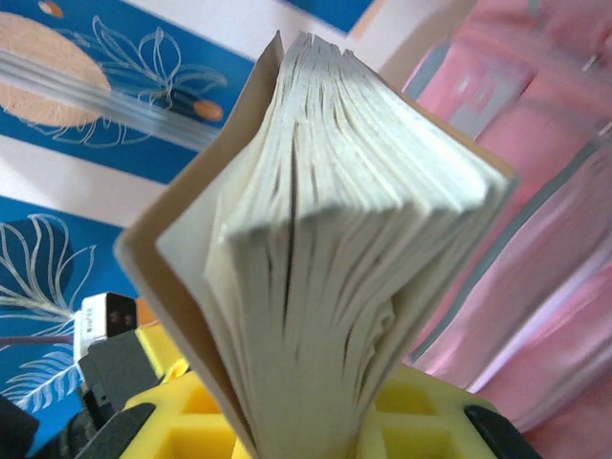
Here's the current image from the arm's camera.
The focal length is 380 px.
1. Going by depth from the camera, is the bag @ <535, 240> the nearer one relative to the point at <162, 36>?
yes
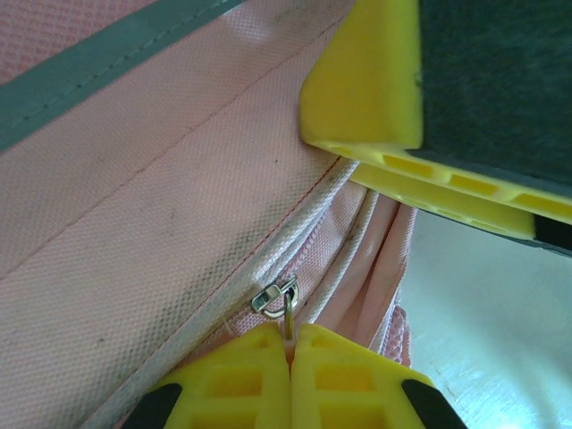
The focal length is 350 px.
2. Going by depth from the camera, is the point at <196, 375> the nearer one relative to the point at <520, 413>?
yes
